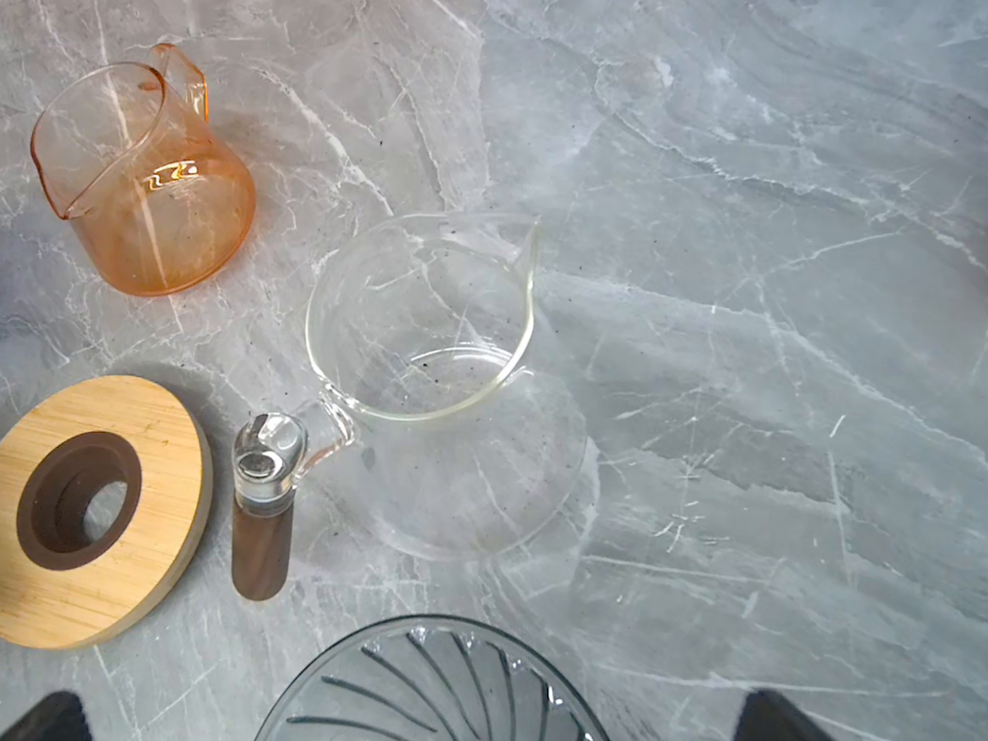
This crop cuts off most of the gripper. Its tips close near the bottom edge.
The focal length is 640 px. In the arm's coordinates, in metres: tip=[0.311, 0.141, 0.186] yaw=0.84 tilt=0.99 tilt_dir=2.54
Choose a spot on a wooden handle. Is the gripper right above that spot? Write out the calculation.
Wooden handle: at (264, 533)
Spot straight below the gripper: (503, 733)
Offset right in the picture ≈ -0.072 m
Offset up in the picture ≈ 0.056 m
Picture right, in the arm's axes = (cos(yaw), sin(yaw)) = (cos(0.84), sin(0.84)) = (0.667, 0.745)
Picture up, in the arm's axes = (-sin(yaw), cos(yaw)) = (-0.745, 0.667)
Move = offset right * picture right + offset up * picture up = -0.072 * (0.667, 0.745) + 0.056 * (-0.745, 0.667) = (-0.090, -0.016) m
Target = tip + move = (0.311, 0.141) + (-0.090, -0.016) = (0.221, 0.125) m
Distance to move = sqrt((-0.090)^2 + (-0.016)^2) = 0.091 m
Lined up (within 0.02 m)? 0.091 >= 0.02, so no
